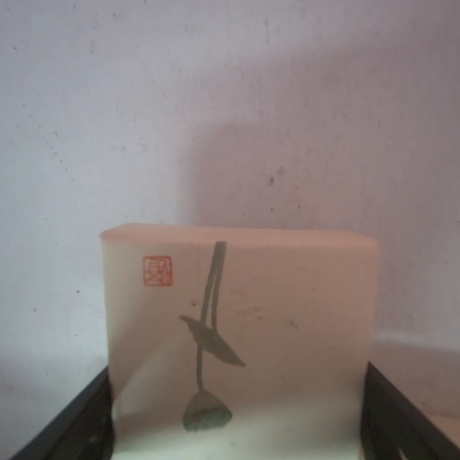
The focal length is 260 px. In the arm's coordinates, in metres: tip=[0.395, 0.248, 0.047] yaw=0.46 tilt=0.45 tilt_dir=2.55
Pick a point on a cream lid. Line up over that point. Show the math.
Cream lid: at (239, 318)
Spot straight below the gripper: (240, 376)
Error right in the picture ≈ 0.005 m
Error up in the picture ≈ 0.029 m
Picture right, in the arm's axes = (cos(yaw), sin(yaw)) = (cos(0.46), sin(0.46)) = (0.896, 0.444)
Picture up, in the arm's axes = (-sin(yaw), cos(yaw)) = (-0.444, 0.896)
Move = error right × picture right + error up × picture up = 0.005 × (0.896, 0.444) + 0.029 × (-0.444, 0.896) = (-0.008, 0.028) m
New position = tip + move = (0.395, 0.248) + (-0.008, 0.028) = (0.387, 0.276) m
Distance to move = √((-0.008)² + 0.028²) = 0.029 m
Lined up before moving (within 0.02 m)? 0.029 ≥ 0.02, so no
